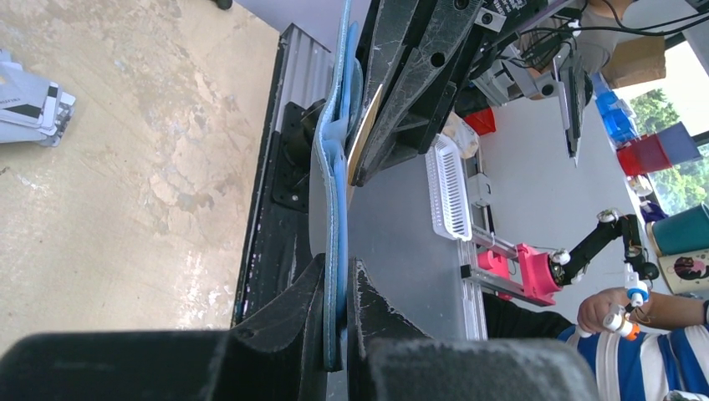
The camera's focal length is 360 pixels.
**Question:** What's the z-distance of the spot at pixel (69, 358) from the camera? No need to be exact.
**Answer:** 31 mm

**Question:** Does the gap between the lens and the spot at pixel (629, 110) exceed 2000 mm? Return a boolean.
**Answer:** true

**Question:** Give me the range from the camera to the spot at pixel (436, 52). No need to be exact.
**Answer:** 191 mm

**Question:** The spot at pixel (547, 201) from the spot at pixel (629, 110), distance? No need to be exact.
**Answer:** 872 mm

**Question:** Find the depth of the spot at pixel (487, 298). No need to be exact.
**Answer:** 1083 mm

